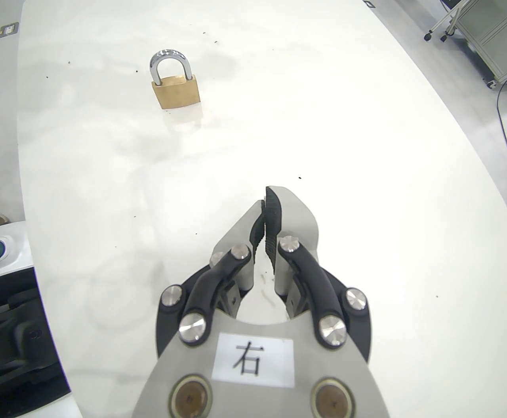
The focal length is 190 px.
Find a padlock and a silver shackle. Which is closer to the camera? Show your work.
Padlock: pixel (176, 90), depth ≈ 19.7 cm
Silver shackle: pixel (164, 54), depth ≈ 16.4 cm
Compare the depths: 16.4 < 19.7
Closer to the camera: silver shackle
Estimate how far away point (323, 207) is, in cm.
21.1
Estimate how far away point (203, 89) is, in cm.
23.2
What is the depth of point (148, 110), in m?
0.212
